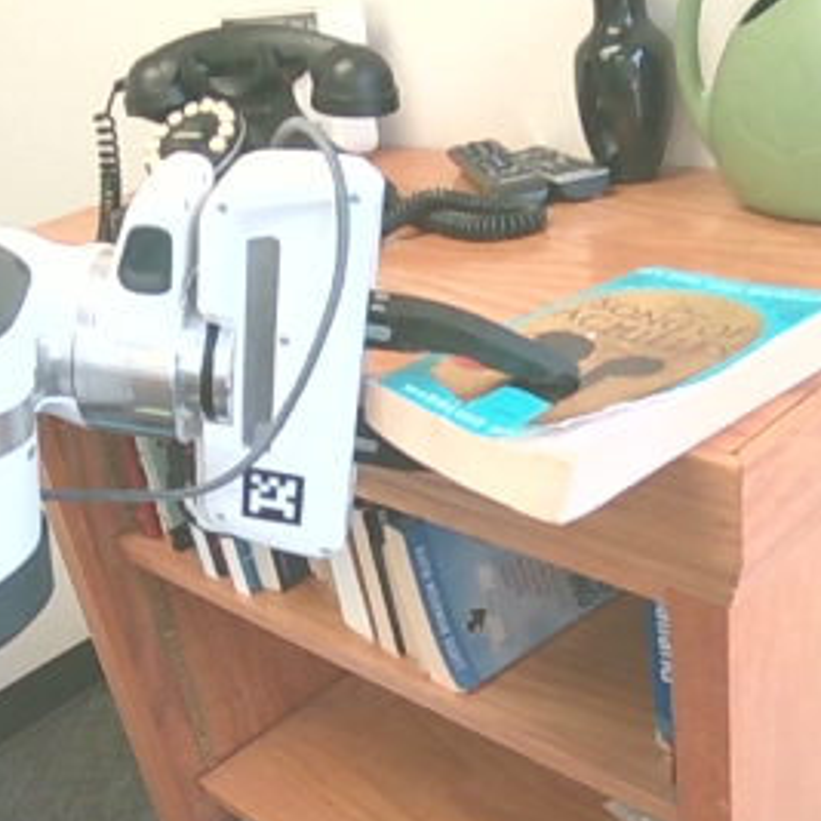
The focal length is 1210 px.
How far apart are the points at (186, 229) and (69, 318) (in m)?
0.069
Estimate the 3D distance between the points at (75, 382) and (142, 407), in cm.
3.4
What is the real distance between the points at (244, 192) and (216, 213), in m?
0.015
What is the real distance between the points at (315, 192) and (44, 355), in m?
0.140
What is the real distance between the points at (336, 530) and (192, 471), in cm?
8.1
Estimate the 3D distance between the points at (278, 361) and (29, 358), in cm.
11.1
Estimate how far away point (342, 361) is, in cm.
54.9
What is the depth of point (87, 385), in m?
0.543
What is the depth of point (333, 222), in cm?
50.9
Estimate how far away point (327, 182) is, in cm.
49.8
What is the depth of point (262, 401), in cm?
57.0
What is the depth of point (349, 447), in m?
0.581
